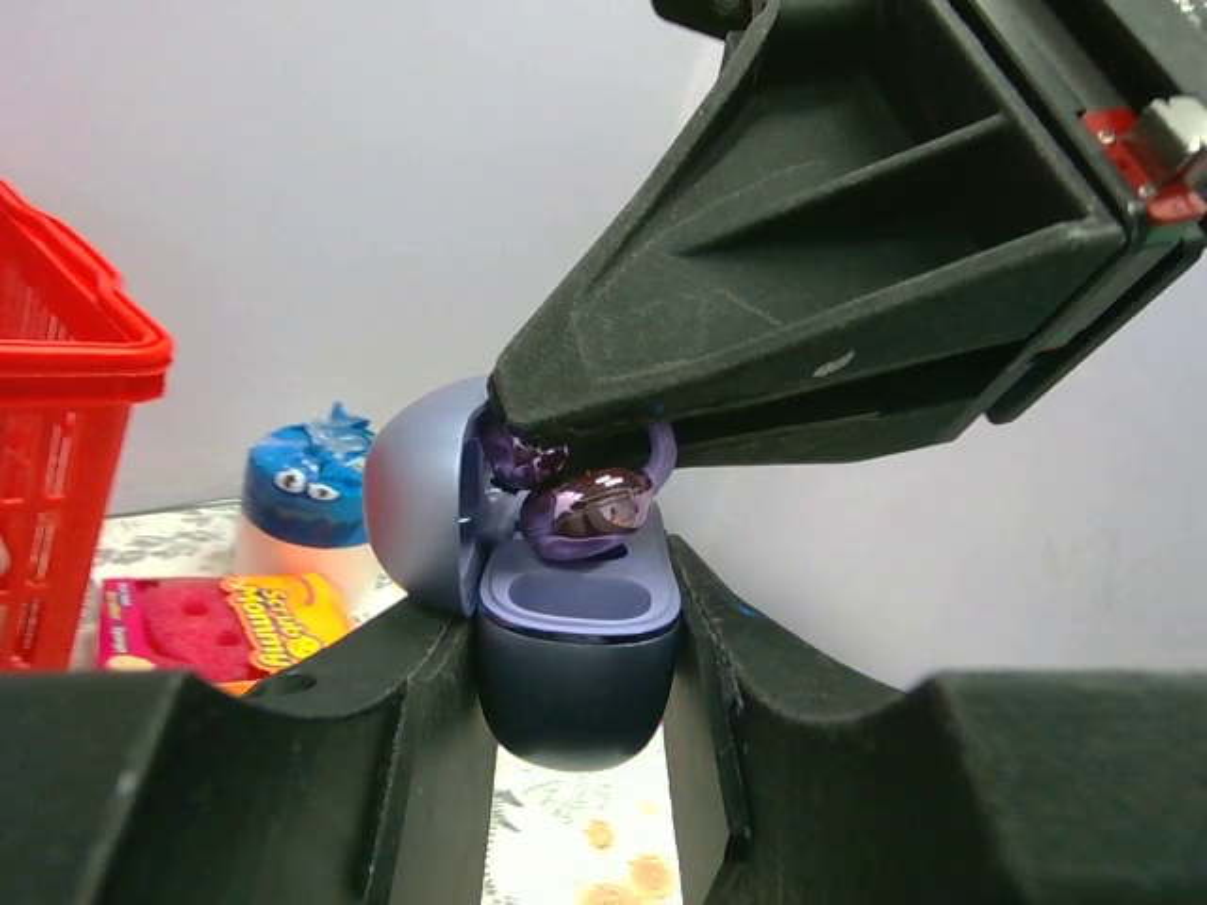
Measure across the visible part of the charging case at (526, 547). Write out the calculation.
Actual span ≈ 5.3 cm
Edge pixels: (427, 396), (651, 736)
Apparent span = √((651 - 427)² + (736 - 396)²) = 407 px
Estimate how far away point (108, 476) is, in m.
0.33
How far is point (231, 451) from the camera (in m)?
0.67
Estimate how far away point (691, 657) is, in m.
0.09
